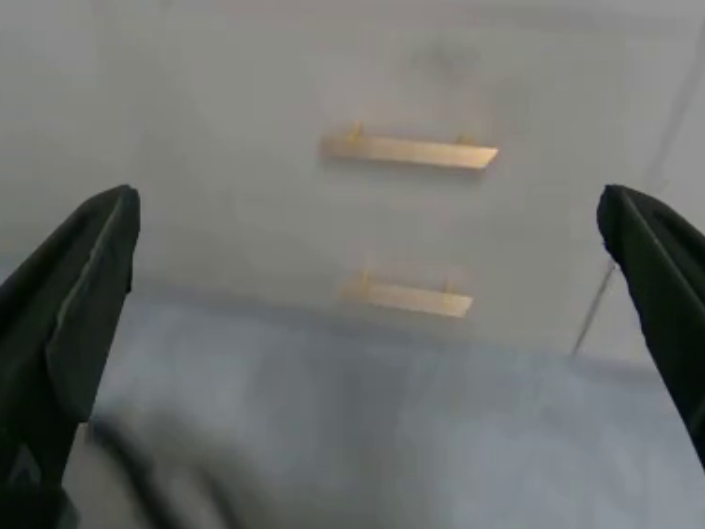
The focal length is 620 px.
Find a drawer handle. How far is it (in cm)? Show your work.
Location: (354, 144)
Edge pixels: (324, 138), (492, 157)
Span in the image = √((492 - 324)² + (157 - 138)²) = 169 px
Real span ≈ 14.5 cm
Distance = focal length × real span / span in the image = 620 × 14.5 / 169 = 53.2 cm
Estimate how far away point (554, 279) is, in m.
0.61
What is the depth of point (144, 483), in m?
0.77
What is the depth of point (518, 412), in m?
0.78
